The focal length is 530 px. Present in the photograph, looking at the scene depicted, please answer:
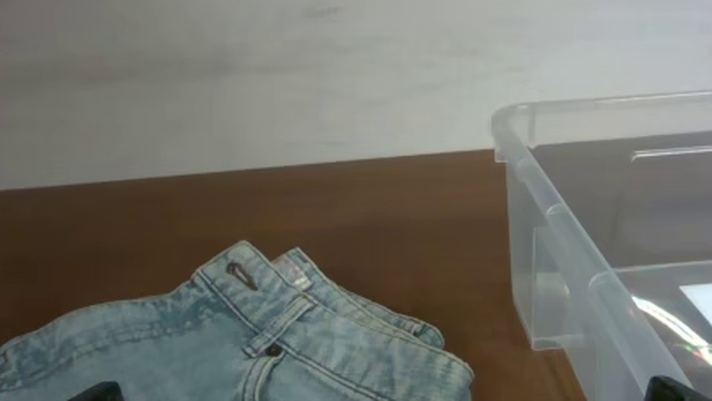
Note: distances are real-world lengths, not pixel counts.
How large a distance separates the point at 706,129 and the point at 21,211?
0.662 meters

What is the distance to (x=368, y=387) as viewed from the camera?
27.4 centimetres

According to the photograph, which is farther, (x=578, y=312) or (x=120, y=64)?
(x=120, y=64)

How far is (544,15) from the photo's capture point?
56.3 cm

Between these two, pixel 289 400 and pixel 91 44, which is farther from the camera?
pixel 91 44

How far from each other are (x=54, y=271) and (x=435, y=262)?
1.115ft

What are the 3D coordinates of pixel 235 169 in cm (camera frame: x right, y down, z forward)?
(-14.4, -3.7, 65.1)

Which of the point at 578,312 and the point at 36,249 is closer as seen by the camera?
the point at 578,312

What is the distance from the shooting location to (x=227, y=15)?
57.5cm

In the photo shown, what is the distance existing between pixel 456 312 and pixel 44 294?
0.344 m

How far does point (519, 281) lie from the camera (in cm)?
35.2

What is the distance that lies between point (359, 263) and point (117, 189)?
34.5 centimetres

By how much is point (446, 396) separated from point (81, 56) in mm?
546

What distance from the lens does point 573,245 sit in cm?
18.7

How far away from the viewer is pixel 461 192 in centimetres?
53.0

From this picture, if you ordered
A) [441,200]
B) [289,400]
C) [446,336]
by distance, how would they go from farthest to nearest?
[441,200]
[446,336]
[289,400]

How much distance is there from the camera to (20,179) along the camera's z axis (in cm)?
66.5

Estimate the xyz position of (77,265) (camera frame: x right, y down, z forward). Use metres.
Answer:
(-0.253, 0.059, 0.492)

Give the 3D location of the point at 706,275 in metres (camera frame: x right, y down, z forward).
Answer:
(0.260, 0.055, 0.370)

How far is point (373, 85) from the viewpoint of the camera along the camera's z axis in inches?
23.76

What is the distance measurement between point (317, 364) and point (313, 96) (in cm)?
37.9

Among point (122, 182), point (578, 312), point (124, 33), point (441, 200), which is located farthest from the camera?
point (122, 182)

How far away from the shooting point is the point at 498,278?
0.401 m
